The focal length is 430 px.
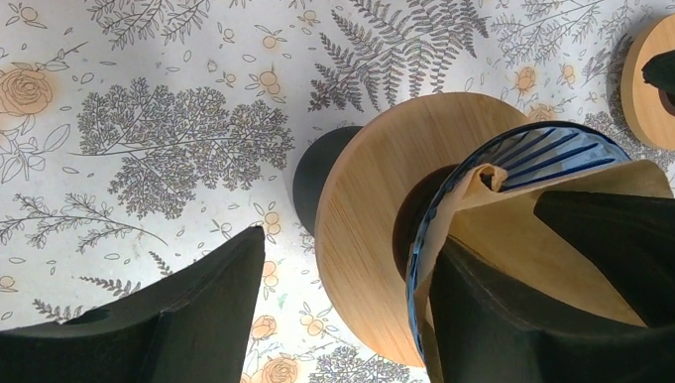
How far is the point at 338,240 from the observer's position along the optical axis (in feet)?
0.54

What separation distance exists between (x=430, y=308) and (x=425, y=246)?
0.099 ft

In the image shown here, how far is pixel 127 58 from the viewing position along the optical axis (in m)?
0.26

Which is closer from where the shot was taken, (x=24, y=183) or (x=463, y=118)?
(x=463, y=118)

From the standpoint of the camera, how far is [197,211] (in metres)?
0.29

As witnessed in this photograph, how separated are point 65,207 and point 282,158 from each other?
13.7 centimetres

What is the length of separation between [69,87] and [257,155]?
0.386 feet

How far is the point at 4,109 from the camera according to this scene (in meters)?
0.25

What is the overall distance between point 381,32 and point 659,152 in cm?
30.7

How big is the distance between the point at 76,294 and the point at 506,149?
27.4 centimetres

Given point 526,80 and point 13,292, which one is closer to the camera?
point 13,292

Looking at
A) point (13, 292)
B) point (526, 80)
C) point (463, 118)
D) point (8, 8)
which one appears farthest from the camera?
point (526, 80)

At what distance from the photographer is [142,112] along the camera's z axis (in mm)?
270

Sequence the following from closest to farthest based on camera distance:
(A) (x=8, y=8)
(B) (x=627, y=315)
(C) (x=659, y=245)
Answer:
(C) (x=659, y=245), (B) (x=627, y=315), (A) (x=8, y=8)

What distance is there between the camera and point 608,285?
14.3cm

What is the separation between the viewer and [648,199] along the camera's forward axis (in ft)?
0.40

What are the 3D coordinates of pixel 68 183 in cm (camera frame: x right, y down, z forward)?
(-16.4, -0.5, 26.4)

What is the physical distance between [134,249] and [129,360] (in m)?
0.24

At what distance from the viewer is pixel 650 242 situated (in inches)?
4.72

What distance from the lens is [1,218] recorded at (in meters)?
0.26

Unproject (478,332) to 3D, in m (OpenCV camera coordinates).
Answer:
(0.030, 0.030, 0.090)

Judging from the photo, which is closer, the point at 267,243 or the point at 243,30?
the point at 243,30

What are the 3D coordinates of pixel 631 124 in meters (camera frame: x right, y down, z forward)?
(0.259, -0.059, 0.362)
